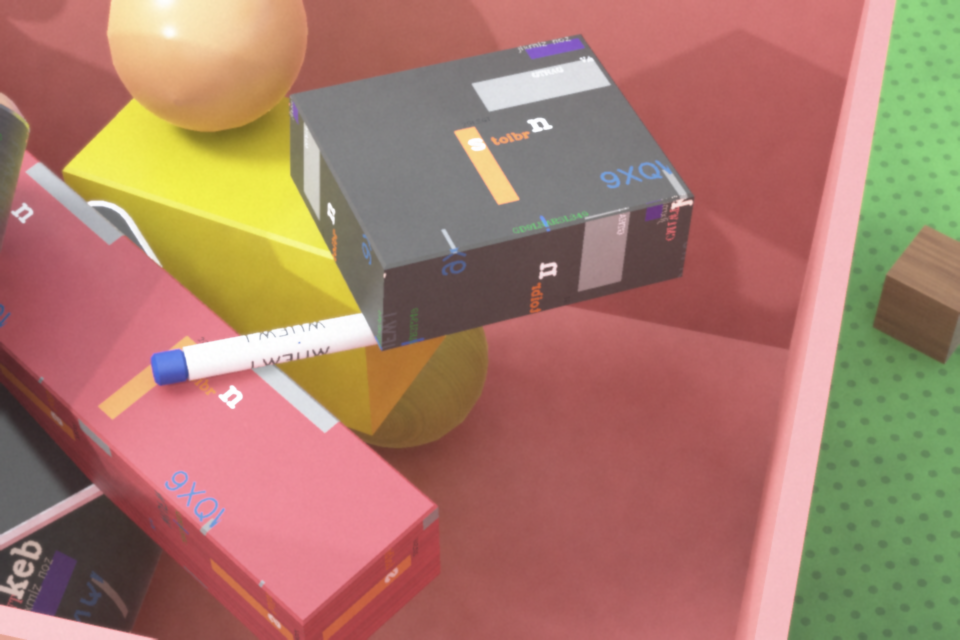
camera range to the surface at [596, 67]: 25 in
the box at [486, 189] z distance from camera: 23 in
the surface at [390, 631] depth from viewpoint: 28 in
